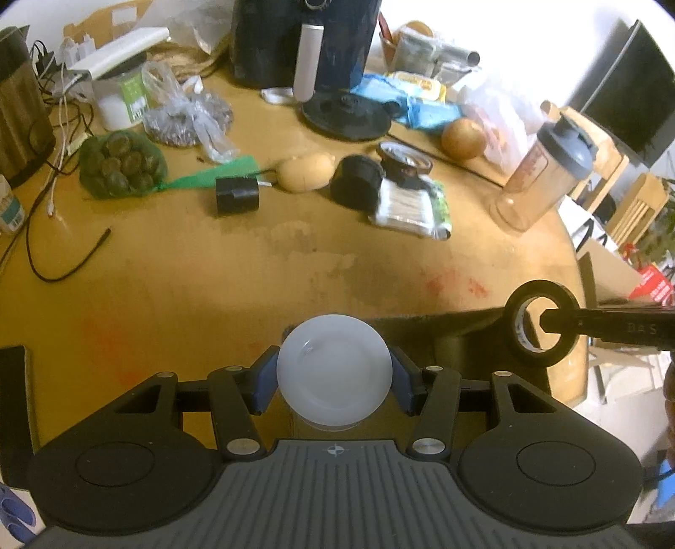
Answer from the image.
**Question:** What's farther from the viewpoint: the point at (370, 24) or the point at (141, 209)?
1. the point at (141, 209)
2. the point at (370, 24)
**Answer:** 2. the point at (370, 24)

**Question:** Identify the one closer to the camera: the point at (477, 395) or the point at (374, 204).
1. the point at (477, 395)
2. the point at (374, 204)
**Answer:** 1. the point at (477, 395)

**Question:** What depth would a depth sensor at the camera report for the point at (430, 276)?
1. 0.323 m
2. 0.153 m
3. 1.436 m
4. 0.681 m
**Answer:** 1. 0.323 m

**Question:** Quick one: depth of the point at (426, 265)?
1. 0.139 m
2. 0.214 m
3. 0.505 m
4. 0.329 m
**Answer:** 4. 0.329 m

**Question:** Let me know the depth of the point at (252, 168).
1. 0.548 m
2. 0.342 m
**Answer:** 2. 0.342 m

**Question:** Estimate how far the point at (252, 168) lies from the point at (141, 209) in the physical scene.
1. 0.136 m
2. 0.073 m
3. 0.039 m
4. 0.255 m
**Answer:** 1. 0.136 m

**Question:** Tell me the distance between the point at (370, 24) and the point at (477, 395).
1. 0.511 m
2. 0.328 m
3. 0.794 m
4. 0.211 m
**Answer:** 1. 0.511 m

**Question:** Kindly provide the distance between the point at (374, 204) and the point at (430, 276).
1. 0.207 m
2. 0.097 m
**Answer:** 2. 0.097 m

